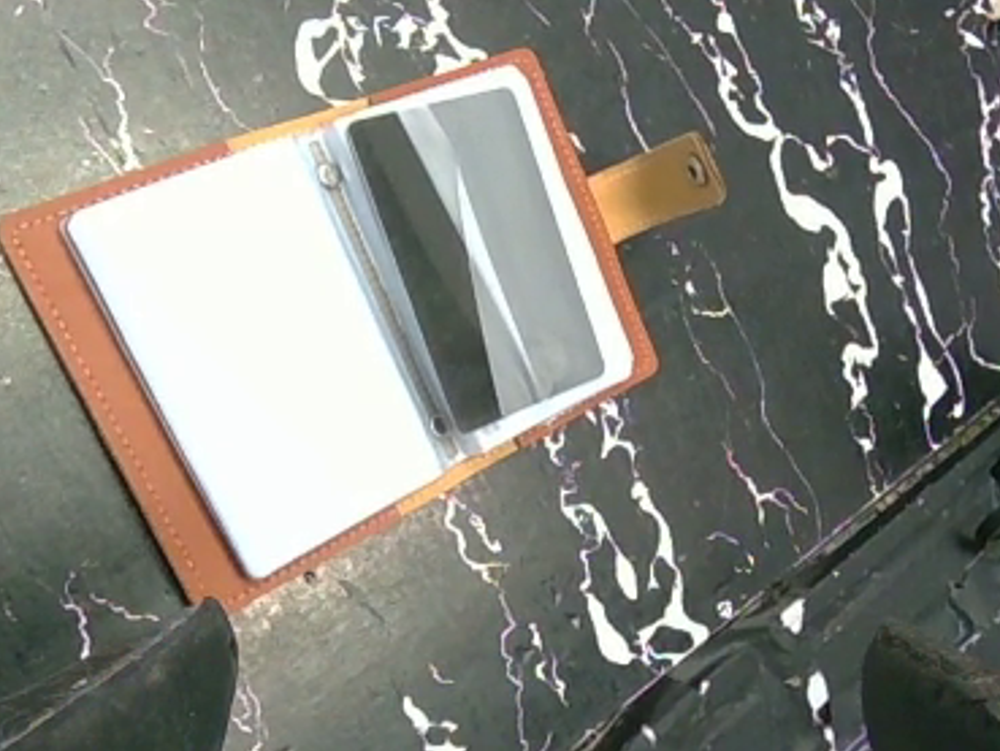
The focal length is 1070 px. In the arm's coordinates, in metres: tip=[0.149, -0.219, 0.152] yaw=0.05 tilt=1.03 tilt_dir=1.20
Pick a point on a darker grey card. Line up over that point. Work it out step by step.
Darker grey card: at (481, 248)
Spot straight below the gripper: (240, 587)
Offset right in the image: about 0.062 m
Offset up in the image: about 0.091 m
Image right, in the arm's axes = (cos(yaw), sin(yaw)) = (cos(0.05), sin(0.05)) = (0.999, 0.050)
Image up, in the arm's axes = (-sin(yaw), cos(yaw)) = (-0.050, 0.999)
Move = offset right * image right + offset up * image up = 0.062 * (0.999, 0.050) + 0.091 * (-0.050, 0.999) = (0.057, 0.094) m
Goal = tip + move = (0.149, -0.219) + (0.057, 0.094) = (0.206, -0.125) m
Length of the move = sqrt(0.057^2 + 0.094^2) = 0.110 m
Lined up before the move (within 0.02 m)? 0.110 >= 0.02, so no
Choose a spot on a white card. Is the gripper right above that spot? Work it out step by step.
White card: at (237, 356)
Spot straight below the gripper: (240, 587)
Offset right in the image: about -0.002 m
Offset up in the image: about 0.056 m
Image right, in the arm's axes = (cos(yaw), sin(yaw)) = (cos(0.05), sin(0.05)) = (0.999, 0.050)
Image up, in the arm's axes = (-sin(yaw), cos(yaw)) = (-0.050, 0.999)
Move = offset right * image right + offset up * image up = -0.002 * (0.999, 0.050) + 0.056 * (-0.050, 0.999) = (-0.005, 0.056) m
Goal = tip + move = (0.149, -0.219) + (-0.005, 0.056) = (0.144, -0.163) m
Length of the move = sqrt((-0.005)^2 + 0.056^2) = 0.056 m
Lined up (within 0.02 m)? 0.056 >= 0.02, so no
